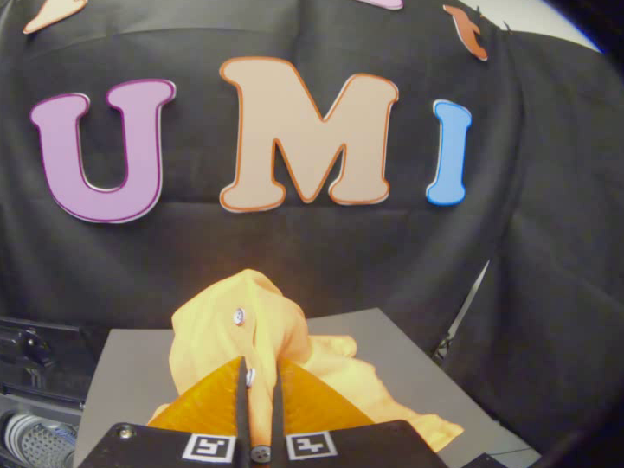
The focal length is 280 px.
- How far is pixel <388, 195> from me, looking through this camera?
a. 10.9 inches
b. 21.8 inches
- b.
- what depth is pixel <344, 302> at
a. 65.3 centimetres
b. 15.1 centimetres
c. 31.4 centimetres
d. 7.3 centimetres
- a.
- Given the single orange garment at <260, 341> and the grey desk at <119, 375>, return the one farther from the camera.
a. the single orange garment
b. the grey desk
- b.
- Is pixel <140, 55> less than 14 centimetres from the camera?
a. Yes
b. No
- b.
